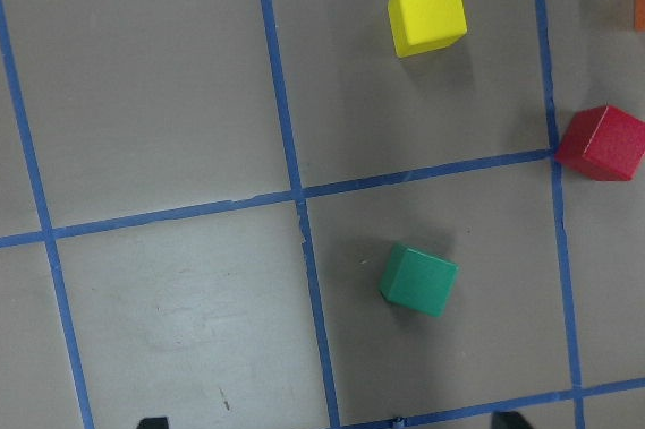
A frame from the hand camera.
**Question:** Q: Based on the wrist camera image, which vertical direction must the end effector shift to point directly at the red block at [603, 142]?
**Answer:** Up.

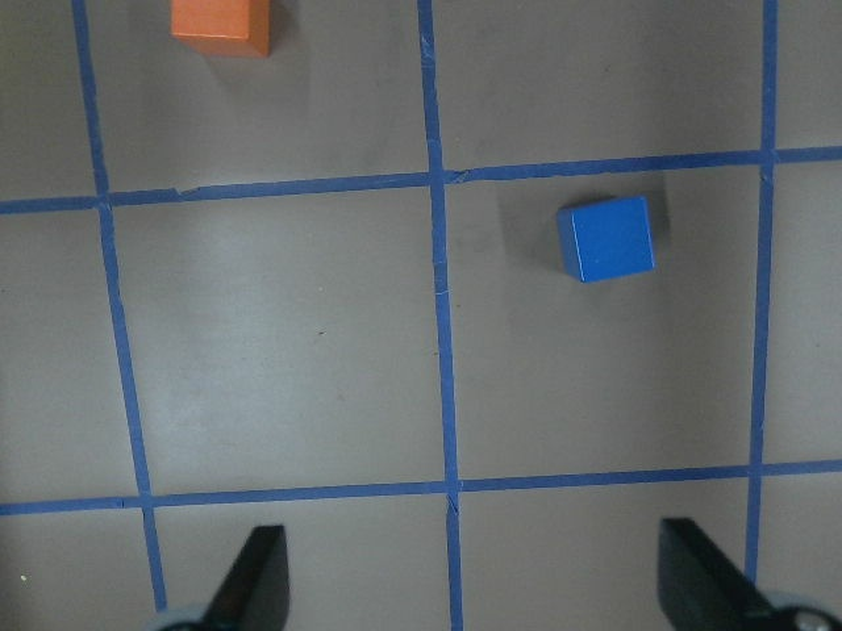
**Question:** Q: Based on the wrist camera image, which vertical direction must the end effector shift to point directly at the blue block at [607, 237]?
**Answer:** Up.

